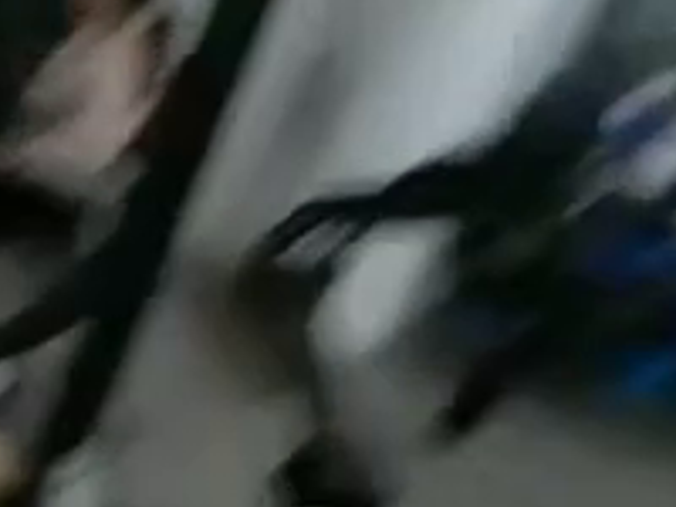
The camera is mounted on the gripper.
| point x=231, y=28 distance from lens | 735 millimetres |
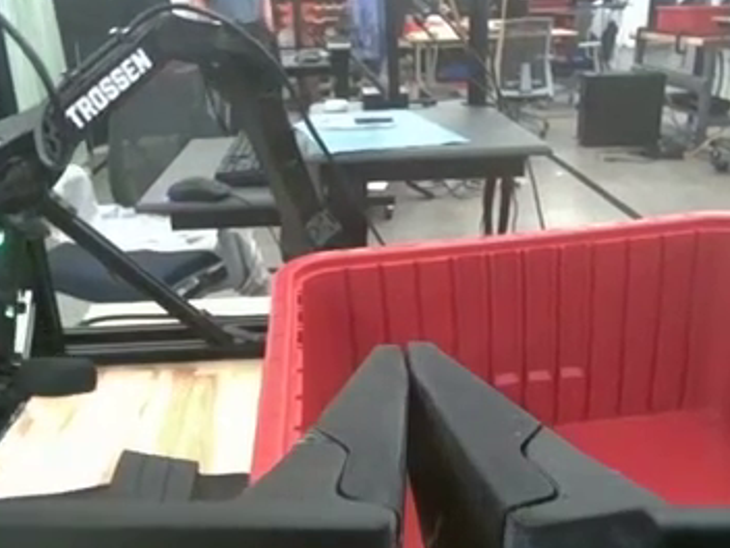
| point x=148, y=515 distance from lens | 35 millimetres |
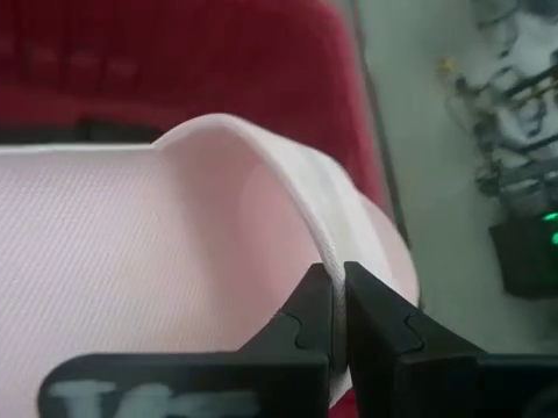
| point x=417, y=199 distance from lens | 2085 millimetres |
